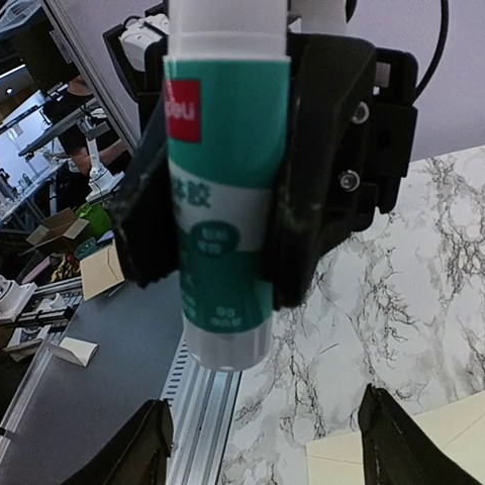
### If the two objects were slid sideways until they lined up along the camera's line of sight, which would be blocked from view, the glue tube or the envelope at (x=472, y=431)?
The envelope

### Sweeping your gaze up the frame from its lower edge, which would you notice first, the glue tube or the envelope?
The envelope

### Hooking the envelope and towing it leftward across the picture would take it which way, toward the centre or away from the centre?
Toward the centre

### If the image were flipped horizontally, which would be further left, the glue tube or the envelope?
The envelope

### If a level laser beam moves downward across the image from its top, which of the envelope or the glue tube does it cross first?
The glue tube

### If the glue tube and the envelope were towed in a line straight toward the camera, would the envelope be in front?
No

